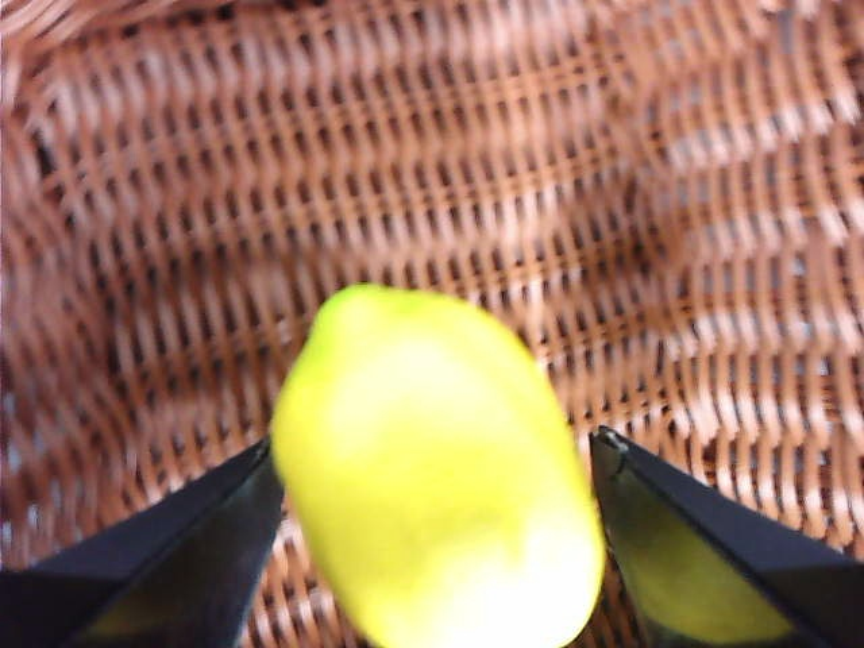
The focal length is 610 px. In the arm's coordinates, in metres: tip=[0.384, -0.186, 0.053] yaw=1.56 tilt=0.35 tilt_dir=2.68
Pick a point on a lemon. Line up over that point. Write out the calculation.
Lemon: at (429, 469)
Going straight down, the gripper lands at: (447, 472)
Gap right in the picture: about -0.007 m
Gap up in the picture: about 0.008 m
Picture right, in the arm's axes = (cos(yaw), sin(yaw)) = (cos(1.56), sin(1.56)) = (0.011, 1.000)
Picture up, in the arm's axes = (-sin(yaw), cos(yaw)) = (-1.000, 0.011)
Move = gap right * picture right + gap up * picture up = -0.007 * (0.011, 1.000) + 0.008 * (-1.000, 0.011) = (-0.008, -0.007) m
Target = tip + move = (0.384, -0.186) + (-0.008, -0.007) = (0.376, -0.193) m
Length of the move = sqrt((-0.008)^2 + (-0.007)^2) = 0.011 m
Lined up before the move (within 0.02 m)? 0.011 < 0.02, so yes
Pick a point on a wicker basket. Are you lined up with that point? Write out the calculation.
Wicker basket: at (628, 174)
Going straight down, the gripper lands at: (447, 472)
Gap right in the picture: about 0.051 m
Gap up in the picture: about 0.066 m
Picture right, in the arm's axes = (cos(yaw), sin(yaw)) = (cos(1.56), sin(1.56)) = (0.011, 1.000)
Picture up, in the arm's axes = (-sin(yaw), cos(yaw)) = (-1.000, 0.011)
Move = gap right * picture right + gap up * picture up = 0.051 * (0.011, 1.000) + 0.066 * (-1.000, 0.011) = (-0.065, 0.052) m
Target = tip + move = (0.384, -0.186) + (-0.065, 0.052) = (0.319, -0.134) m
Length of the move = sqrt((-0.065)^2 + 0.052^2) = 0.083 m
Lined up (within 0.02 m)? 0.083 >= 0.02, so no
